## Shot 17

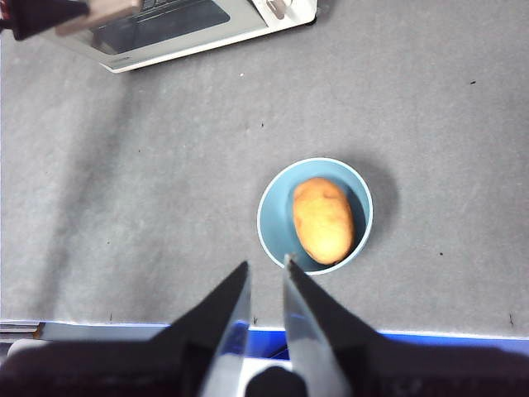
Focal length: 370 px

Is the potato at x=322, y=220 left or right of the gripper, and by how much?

Taken left-right from the claw, the potato at x=322, y=220 is located 5.0 cm right.

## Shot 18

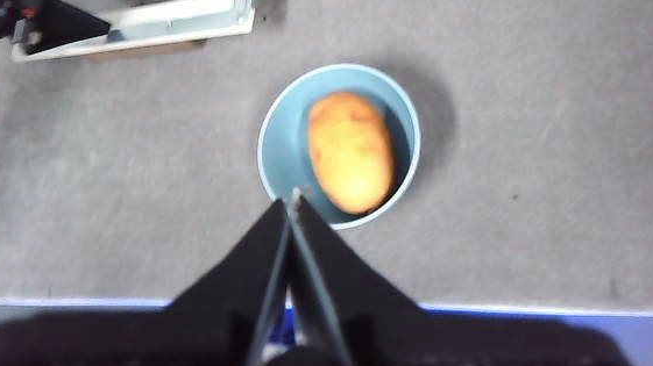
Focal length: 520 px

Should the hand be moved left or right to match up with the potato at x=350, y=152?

For alignment with the potato at x=350, y=152, the direction of travel is right.

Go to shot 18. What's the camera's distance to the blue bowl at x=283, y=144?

The distance from the camera to the blue bowl at x=283, y=144 comes out to 41.0 cm.

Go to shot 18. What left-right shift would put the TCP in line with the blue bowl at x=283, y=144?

Measured left/right from the fingertips, the blue bowl at x=283, y=144 sits 0.8 cm left.

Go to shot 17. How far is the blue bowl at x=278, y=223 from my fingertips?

The gap between the jaw tips and the blue bowl at x=278, y=223 is about 27.8 cm.

